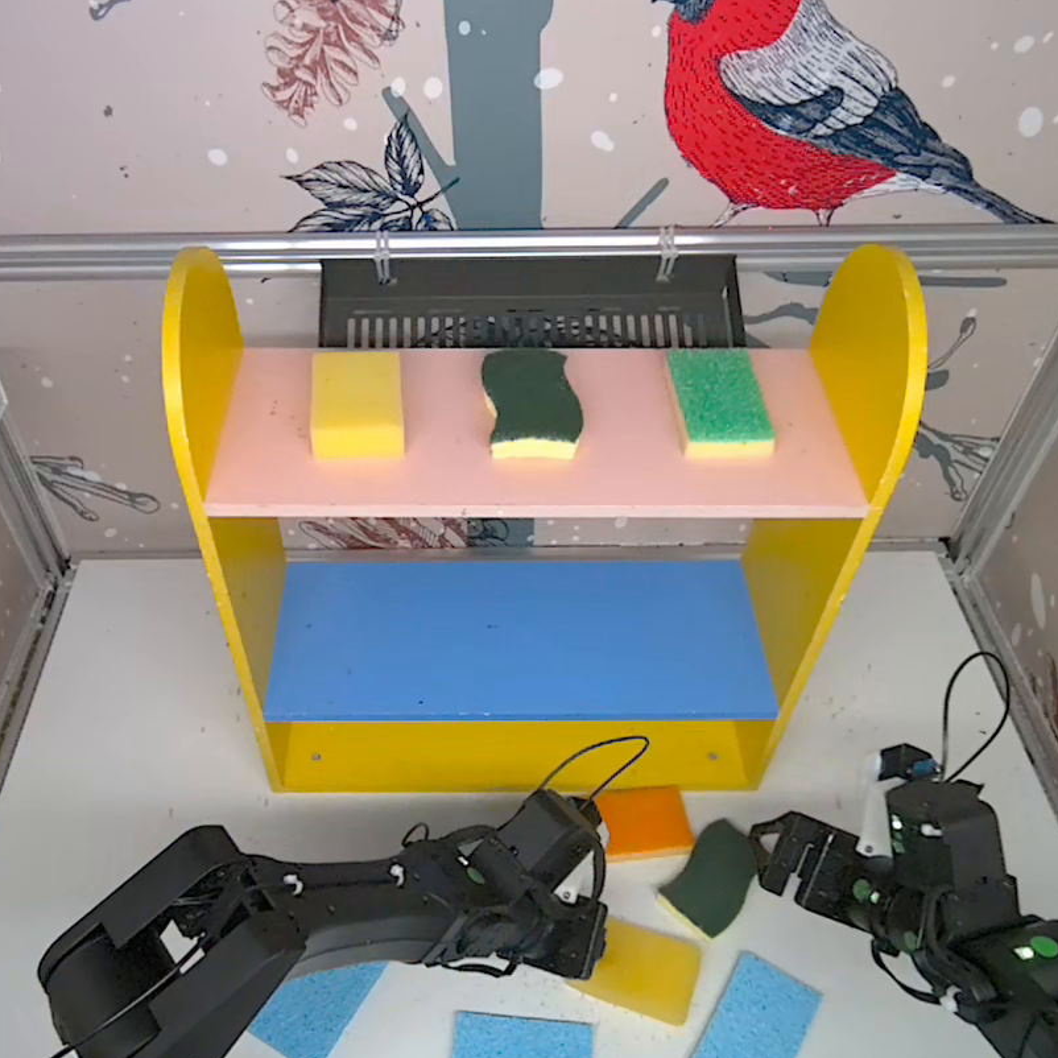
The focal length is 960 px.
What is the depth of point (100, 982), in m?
0.486
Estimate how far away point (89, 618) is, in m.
1.197
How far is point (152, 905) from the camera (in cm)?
50.1
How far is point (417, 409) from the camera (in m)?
0.770
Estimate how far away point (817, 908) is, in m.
0.733
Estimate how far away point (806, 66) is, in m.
0.856
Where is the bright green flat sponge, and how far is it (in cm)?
(718, 396), 75.2 cm
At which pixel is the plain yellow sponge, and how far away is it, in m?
(356, 403), 0.735 m
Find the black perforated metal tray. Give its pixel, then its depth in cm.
(579, 304), 108.6 cm
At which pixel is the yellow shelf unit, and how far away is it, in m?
(351, 674), 0.932 m
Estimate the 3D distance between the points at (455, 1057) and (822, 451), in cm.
58.8
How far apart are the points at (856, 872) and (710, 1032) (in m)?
0.226
